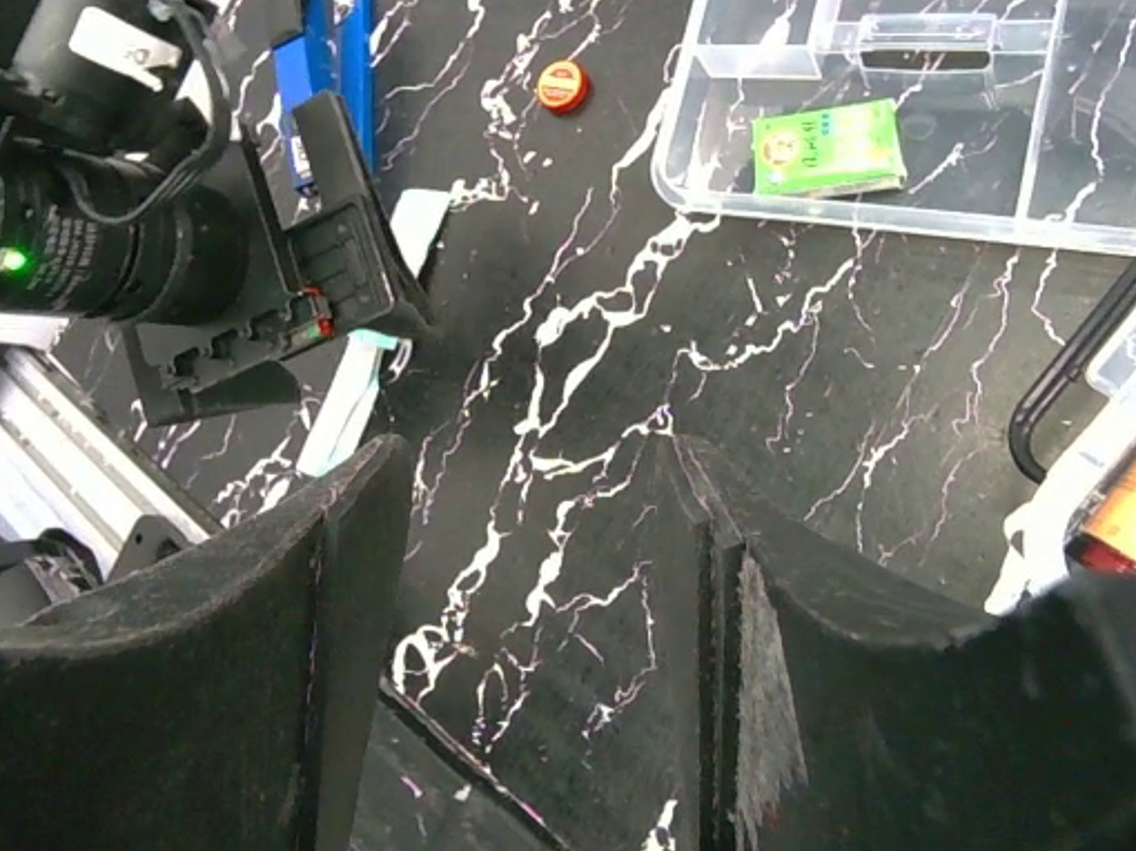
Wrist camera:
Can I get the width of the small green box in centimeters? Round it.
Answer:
around 4 cm
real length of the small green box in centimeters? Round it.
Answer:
around 5 cm
